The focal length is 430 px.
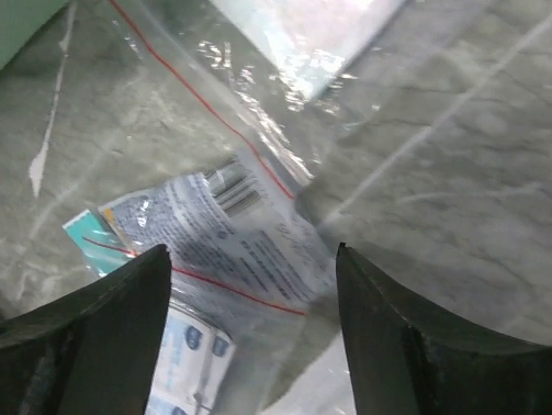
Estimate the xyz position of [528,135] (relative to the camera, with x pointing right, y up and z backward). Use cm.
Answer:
(8.2, 2.3, -14.0)

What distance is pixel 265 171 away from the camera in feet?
0.480

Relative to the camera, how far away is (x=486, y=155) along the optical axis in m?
0.144

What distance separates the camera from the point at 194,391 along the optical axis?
0.601 ft

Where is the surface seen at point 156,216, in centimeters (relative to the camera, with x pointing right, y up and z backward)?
(-4.3, -0.3, -15.6)

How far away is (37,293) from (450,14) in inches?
8.27

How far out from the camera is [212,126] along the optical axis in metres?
0.161

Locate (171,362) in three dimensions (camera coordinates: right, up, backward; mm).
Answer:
(-44, -65, -180)

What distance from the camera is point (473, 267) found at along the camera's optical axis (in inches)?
6.19

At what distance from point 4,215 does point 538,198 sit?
8.60 inches

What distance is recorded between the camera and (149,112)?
6.45 inches

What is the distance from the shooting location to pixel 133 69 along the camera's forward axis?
160 mm

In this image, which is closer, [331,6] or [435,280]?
[331,6]

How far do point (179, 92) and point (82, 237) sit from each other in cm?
6.9

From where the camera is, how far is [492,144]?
14.3 cm

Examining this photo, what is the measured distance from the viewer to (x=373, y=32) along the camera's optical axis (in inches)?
5.33

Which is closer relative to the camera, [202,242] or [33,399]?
[33,399]

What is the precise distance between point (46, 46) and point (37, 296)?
0.117m

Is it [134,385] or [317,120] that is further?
[317,120]

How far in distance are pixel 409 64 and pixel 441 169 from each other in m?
0.037

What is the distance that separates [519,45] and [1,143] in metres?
0.201

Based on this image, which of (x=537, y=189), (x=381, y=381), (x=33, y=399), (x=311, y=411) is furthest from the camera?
(x=311, y=411)

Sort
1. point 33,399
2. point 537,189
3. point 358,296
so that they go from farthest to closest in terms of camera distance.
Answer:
point 537,189, point 358,296, point 33,399
